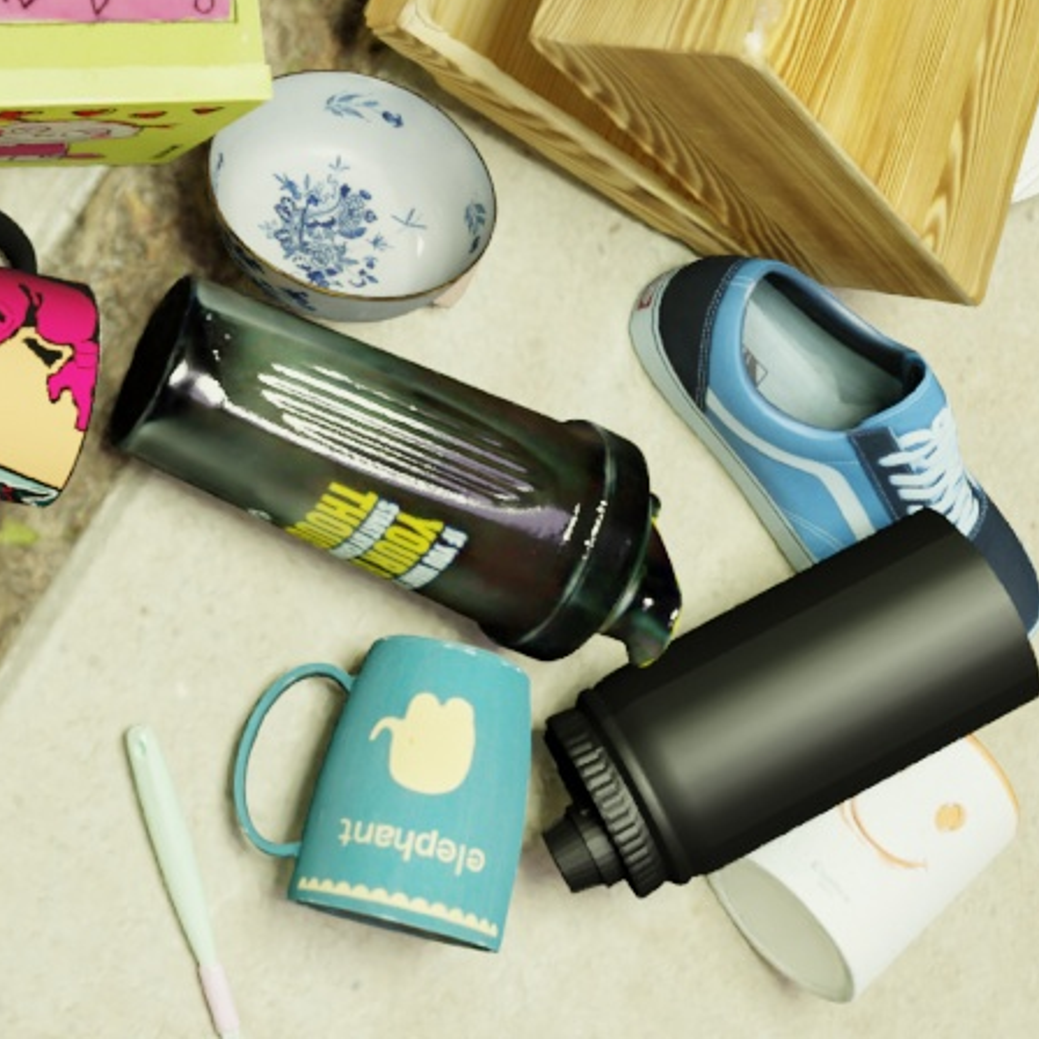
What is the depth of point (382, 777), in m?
0.764
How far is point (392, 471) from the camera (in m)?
0.767
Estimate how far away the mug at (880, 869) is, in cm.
88.3
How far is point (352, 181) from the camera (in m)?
0.790
